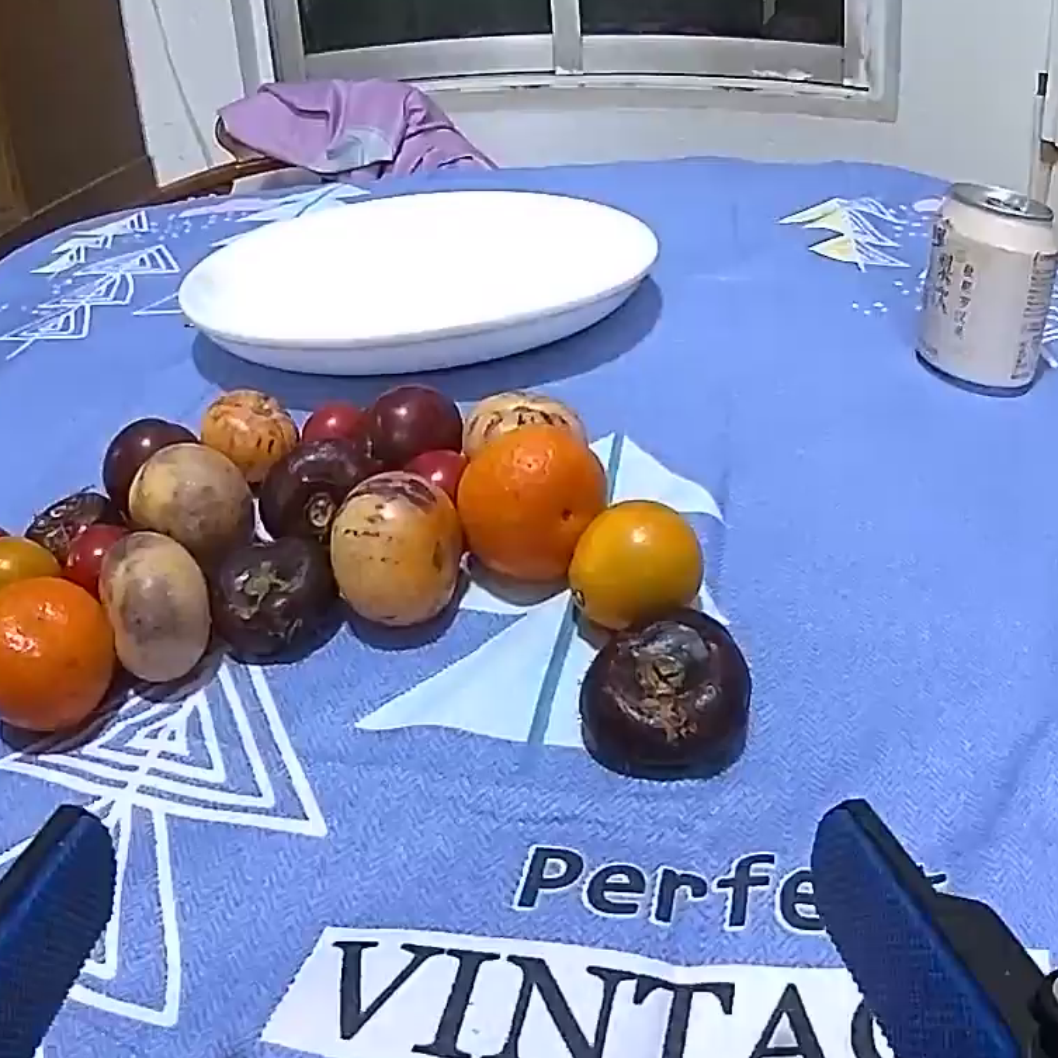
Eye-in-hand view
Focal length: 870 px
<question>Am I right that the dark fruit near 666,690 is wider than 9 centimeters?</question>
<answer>no</answer>
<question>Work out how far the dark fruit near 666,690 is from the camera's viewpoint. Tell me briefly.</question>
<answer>Estimated at 20.8 centimeters.</answer>
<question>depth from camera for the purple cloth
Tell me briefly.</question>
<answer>About 116.9 centimeters from the camera.</answer>
